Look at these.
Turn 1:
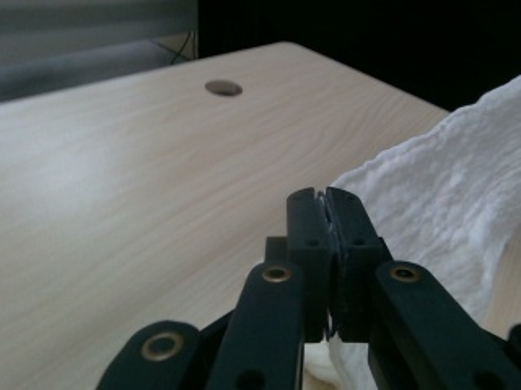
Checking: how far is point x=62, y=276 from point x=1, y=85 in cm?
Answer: I'd say 160.8 cm.
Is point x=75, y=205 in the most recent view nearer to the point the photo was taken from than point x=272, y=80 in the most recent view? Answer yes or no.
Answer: yes
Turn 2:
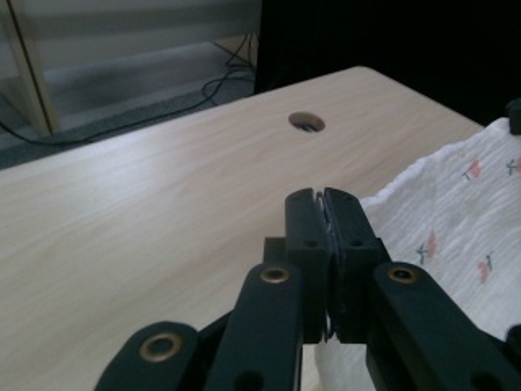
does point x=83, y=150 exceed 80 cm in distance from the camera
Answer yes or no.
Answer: no
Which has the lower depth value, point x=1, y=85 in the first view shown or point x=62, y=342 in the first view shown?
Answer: The nearer one is point x=62, y=342 in the first view shown.
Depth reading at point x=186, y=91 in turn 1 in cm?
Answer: 44.4 cm.
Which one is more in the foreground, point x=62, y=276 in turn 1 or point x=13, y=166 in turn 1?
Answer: Should be point x=62, y=276 in turn 1.
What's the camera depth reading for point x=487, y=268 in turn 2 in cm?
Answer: 27.4 cm or so.
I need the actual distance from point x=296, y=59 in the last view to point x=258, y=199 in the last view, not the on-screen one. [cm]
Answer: Estimated: 106.6 cm.
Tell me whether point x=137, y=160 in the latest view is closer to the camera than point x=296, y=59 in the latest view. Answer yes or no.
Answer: yes
